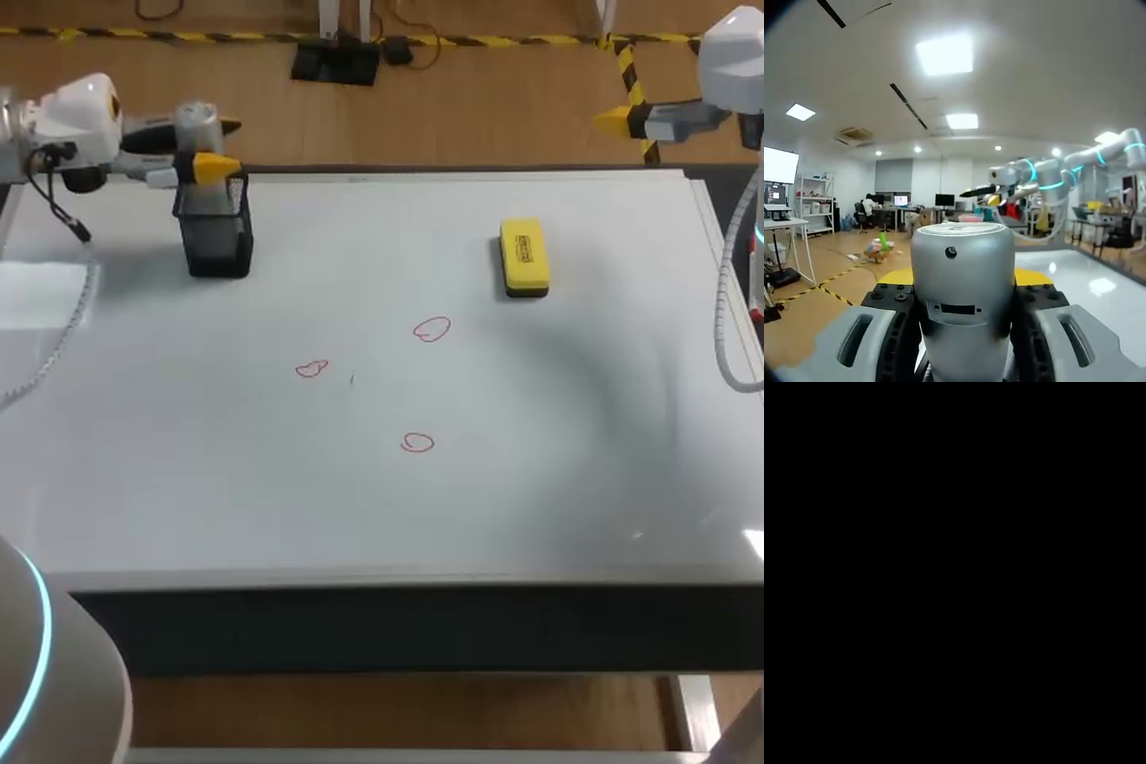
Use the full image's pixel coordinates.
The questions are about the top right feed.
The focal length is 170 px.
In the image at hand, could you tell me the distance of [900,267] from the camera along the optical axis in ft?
7.236

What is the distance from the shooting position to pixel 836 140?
3.686 meters

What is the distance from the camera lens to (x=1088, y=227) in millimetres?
3126

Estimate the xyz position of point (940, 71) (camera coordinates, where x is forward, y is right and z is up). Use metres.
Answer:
(1.761, -0.209, 1.517)

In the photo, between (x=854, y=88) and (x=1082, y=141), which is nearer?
(x=854, y=88)

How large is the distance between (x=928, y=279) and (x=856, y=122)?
393.7 centimetres

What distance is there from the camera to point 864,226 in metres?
4.834

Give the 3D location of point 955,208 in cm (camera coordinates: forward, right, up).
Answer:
(515.5, 1.0, -54.9)

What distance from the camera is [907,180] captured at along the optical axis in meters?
5.199

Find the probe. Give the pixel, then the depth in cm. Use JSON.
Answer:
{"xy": [962, 295], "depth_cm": 6.2}

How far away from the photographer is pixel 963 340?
2.27 inches

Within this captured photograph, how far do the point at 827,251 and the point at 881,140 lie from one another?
3065mm

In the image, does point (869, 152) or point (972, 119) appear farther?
point (869, 152)

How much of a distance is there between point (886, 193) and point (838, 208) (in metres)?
1.686

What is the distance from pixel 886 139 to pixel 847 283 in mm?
3629

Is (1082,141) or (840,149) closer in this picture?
(1082,141)

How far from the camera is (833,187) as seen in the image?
404.2 centimetres

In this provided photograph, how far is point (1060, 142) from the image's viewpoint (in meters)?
3.782
